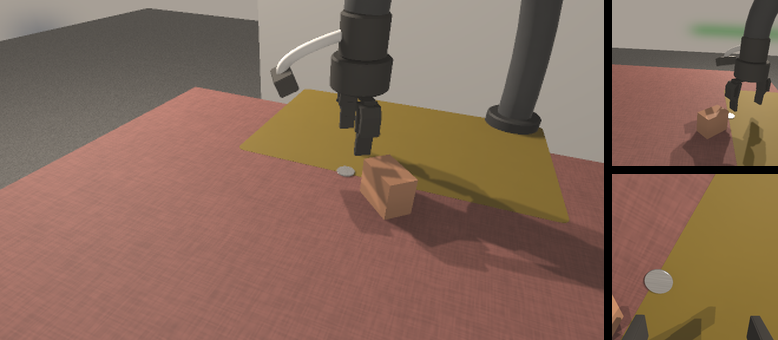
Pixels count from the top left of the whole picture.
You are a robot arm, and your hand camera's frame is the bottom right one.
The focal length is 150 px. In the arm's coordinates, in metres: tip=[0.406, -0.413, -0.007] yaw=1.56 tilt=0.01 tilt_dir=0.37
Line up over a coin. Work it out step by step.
Coin: at (658, 281)
Where the gripper would land: (696, 297)
Gap right in the picture ≈ -0.034 m
Gap up in the picture ≈ 0.020 m
Picture right, in the arm's axes = (cos(yaw), sin(yaw)) = (cos(1.56), sin(1.56)) = (0.011, 1.000)
Picture up, in the arm's axes = (-sin(yaw), cos(yaw)) = (-1.000, 0.011)
Move = gap right × picture right + gap up × picture up = -0.034 × (0.011, 1.000) + 0.020 × (-1.000, 0.011) = (-0.020, -0.034) m
Goal = tip + move = (0.406, -0.413) + (-0.020, -0.034) = (0.386, -0.447) m
Distance to move = √((-0.020)² + (-0.034)²) = 0.039 m
Lined up before the move (within 0.02 m)? 0.039 ≥ 0.02, so no
